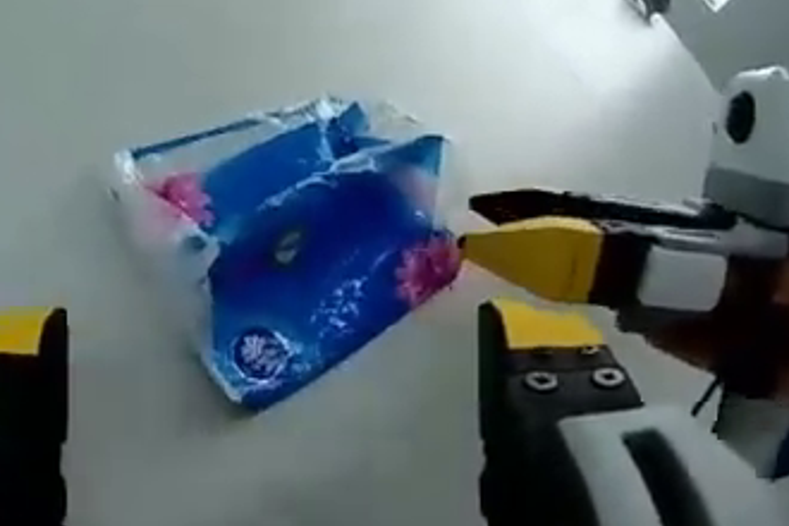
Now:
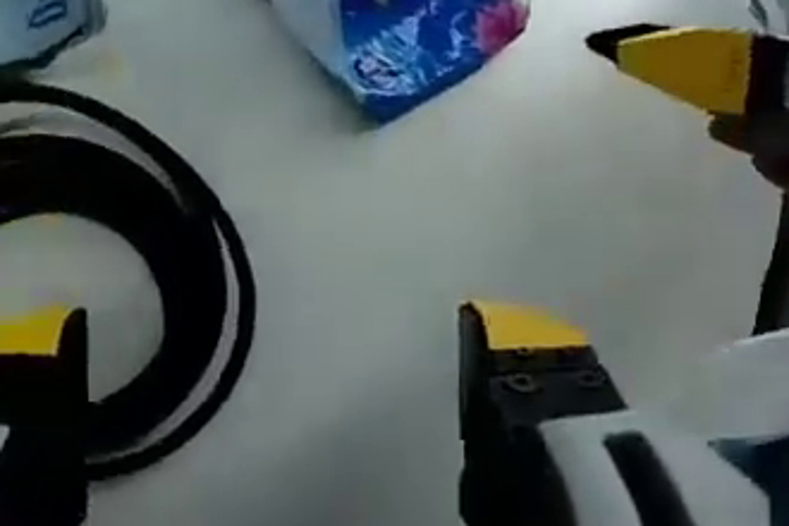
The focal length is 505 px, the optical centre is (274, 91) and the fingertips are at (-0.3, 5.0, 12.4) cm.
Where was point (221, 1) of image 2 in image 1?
[92, 247]
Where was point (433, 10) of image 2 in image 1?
[352, 260]
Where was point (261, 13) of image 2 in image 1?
[136, 270]
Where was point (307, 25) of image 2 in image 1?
[182, 300]
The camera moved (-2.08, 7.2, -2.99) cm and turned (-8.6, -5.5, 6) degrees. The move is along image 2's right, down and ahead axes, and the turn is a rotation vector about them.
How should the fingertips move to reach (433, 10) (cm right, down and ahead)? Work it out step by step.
Same point in image 1: (352, 260)
Lens distortion: small
Corrected for the turn = (352, 260) rotated by (8.6, 5.5, -6) degrees = (412, 171)
Disparity in y = 171 - 10 = 161 px
Pixels from centre = 171 - 91 = 80 px
Depth = (focal length · move down - pixels from centre · move ahead) / disparity = (505 · 7.2 - 80 · (-2.99)) / 161 = (3636 - (-239.2)) / 161 = 3875.2 / 161 = 24.1 cm
Right of the camera ≈ 8.0 cm
Down from the camera ≈ -4.0 cm
Offset = (right, down, depth) - fingertips = (8.0, -4.0, 24.1) - (-0.3, 5.0, 12.4) = (8.3, -9.0, 11.7) cm
Would the fingertips close on that exact spot? no
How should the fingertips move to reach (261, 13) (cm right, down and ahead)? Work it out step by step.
Same point in image 1: (136, 270)
Lens distortion: noticeable, but triangulation still works here
Corrected for the turn = (136, 270) rotated by (8.6, 5.5, -6) degrees = (206, 196)
Disparity in y = 196 - 13 = 183 px
Pixels from centre = 196 - 91 = 105 px
Depth = (focal length · move down - pixels from centre · move ahead) / disparity = (505 · 7.2 - 105 · (-2.99)) / 183 = (3636 - (-313.95)) / 183 = 3949.95 / 183 = 21.6 cm
Right of the camera = (x - centre x) · depth / focal length = (261 - 274) · 21.6 / 505 = -0.6 cm
Down from the camera = (y - centre y) · depth / focal length = (13 - 91) · 21.6 / 505 = -3.3 cm
Offset = (right, down, depth) - fingertips = (-0.6, -3.3, 21.6) - (-0.3, 5.0, 12.4) = (-0.3, -8.3, 9.2) cm
Would the fingertips close on that exact spot? no
